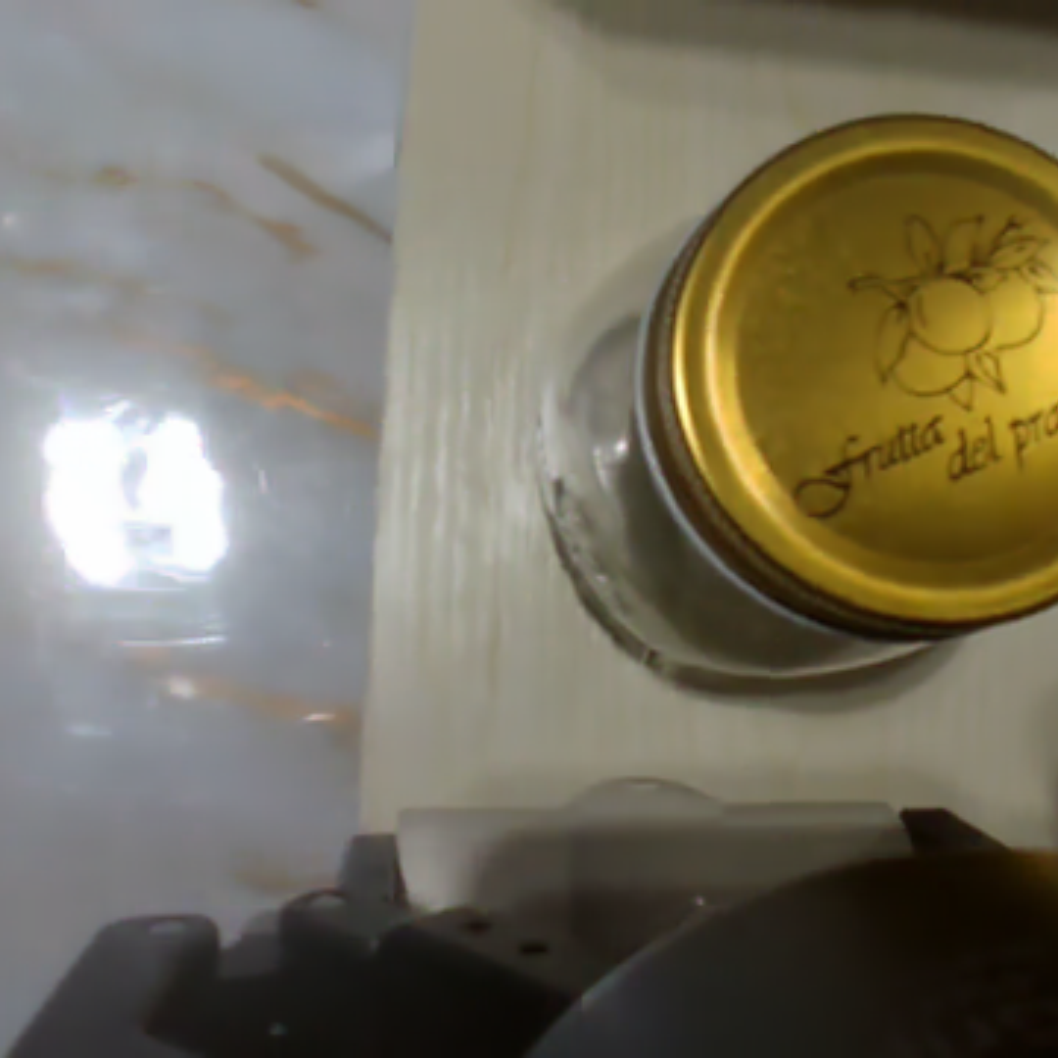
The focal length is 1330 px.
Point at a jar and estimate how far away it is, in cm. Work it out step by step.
Pixel: (859, 427)
Opposite edges: (776, 160), (933, 641)
Apparent span = sqrt((933 - 776)^2 + (641 - 160)^2) = 506 px
Physical span: about 6.7 cm
Distance = focal length * physical span / apparent span = 1330 * 6.7 / 506 = 17.6 cm
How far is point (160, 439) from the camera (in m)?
0.392
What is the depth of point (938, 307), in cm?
17.7
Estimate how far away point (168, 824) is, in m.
0.383
